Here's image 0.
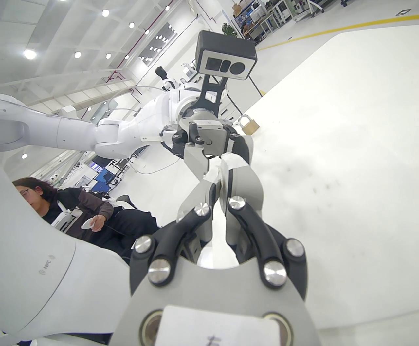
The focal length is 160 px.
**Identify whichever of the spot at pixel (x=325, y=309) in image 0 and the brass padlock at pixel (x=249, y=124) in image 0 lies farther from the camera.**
The brass padlock at pixel (x=249, y=124) in image 0.

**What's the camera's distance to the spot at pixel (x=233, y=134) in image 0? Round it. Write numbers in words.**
Eight inches.

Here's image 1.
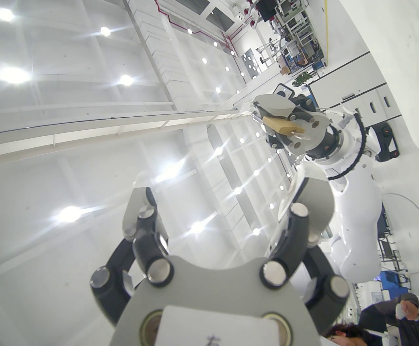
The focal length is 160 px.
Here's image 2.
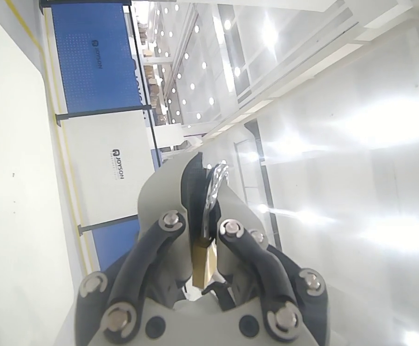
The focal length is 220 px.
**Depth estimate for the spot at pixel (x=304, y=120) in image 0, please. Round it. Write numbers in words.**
Thirteen inches.

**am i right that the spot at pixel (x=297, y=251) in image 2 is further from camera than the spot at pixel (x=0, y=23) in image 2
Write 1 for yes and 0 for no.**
1

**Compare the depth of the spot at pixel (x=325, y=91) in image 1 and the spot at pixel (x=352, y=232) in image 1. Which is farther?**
The spot at pixel (x=325, y=91) in image 1.

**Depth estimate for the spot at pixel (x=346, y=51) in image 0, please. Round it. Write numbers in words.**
Fifteen inches.

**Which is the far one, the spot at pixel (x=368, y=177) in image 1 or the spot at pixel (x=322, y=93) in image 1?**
The spot at pixel (x=322, y=93) in image 1.

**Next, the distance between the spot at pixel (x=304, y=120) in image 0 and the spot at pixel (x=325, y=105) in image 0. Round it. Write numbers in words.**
Two inches.

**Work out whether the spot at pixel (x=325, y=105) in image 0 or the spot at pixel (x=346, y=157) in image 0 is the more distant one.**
The spot at pixel (x=325, y=105) in image 0.

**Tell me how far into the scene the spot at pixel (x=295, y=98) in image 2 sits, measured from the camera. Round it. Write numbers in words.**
One hundred sixty-seven inches.

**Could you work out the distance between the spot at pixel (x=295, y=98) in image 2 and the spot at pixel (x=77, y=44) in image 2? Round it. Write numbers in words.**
One hundred forty-four inches.

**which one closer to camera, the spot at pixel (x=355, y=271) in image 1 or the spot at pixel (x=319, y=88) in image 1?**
The spot at pixel (x=355, y=271) in image 1.

